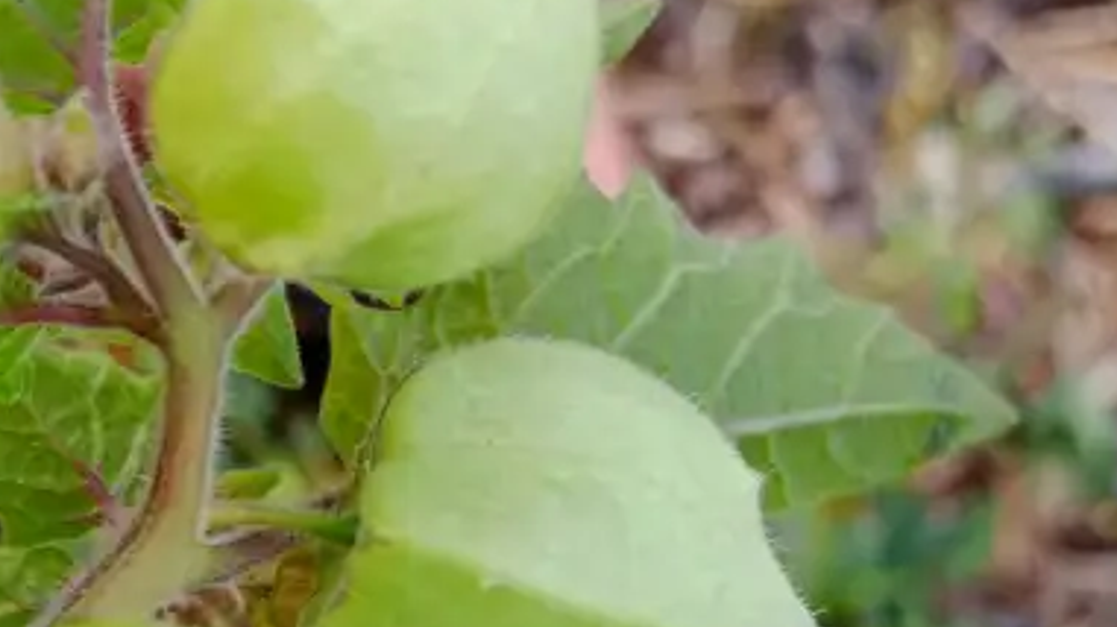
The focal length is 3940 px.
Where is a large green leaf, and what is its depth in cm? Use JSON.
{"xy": [693, 338], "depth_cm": 27.1}
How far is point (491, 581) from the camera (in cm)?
21.7
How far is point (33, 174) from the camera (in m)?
0.227
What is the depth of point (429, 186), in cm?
20.6
